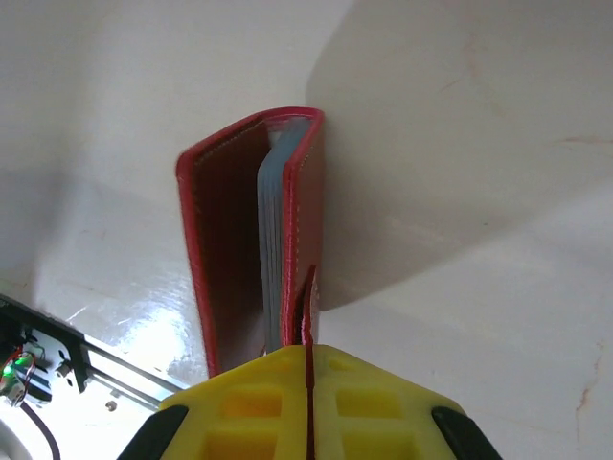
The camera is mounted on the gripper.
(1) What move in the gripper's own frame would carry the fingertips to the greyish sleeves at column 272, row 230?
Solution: left: 11 millimetres, up: 22 millimetres, forward: 31 millimetres
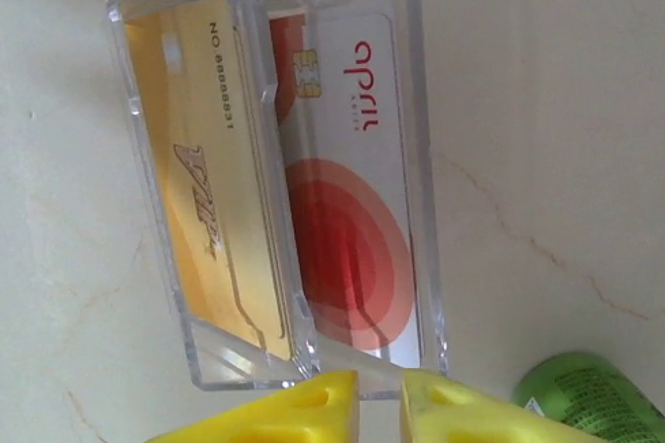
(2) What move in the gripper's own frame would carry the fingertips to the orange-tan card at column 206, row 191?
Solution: left: 47 millimetres, up: 11 millimetres, forward: 61 millimetres
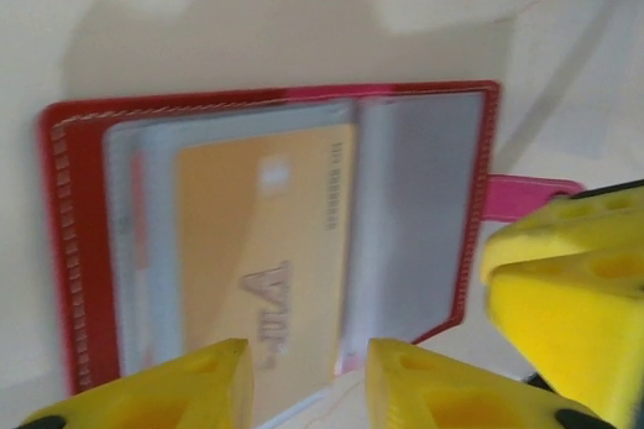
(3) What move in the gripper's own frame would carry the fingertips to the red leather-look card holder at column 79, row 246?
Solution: left: 46 millimetres, up: 18 millimetres, forward: 13 millimetres
